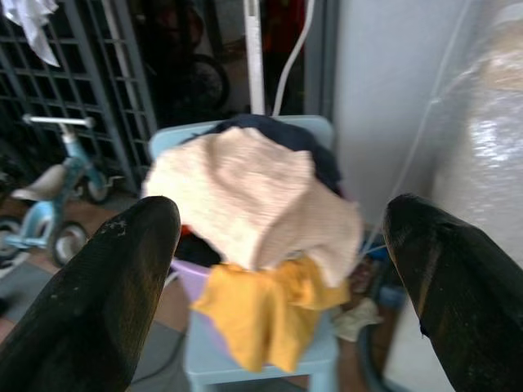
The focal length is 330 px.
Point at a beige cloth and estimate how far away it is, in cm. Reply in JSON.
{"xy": [249, 193], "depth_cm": 36.5}
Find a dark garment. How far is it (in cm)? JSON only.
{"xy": [295, 138], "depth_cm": 46.9}
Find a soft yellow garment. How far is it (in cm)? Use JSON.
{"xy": [265, 312], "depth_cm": 40.4}
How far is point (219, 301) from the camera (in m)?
0.42
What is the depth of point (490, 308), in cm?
5.8
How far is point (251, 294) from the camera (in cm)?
39.2
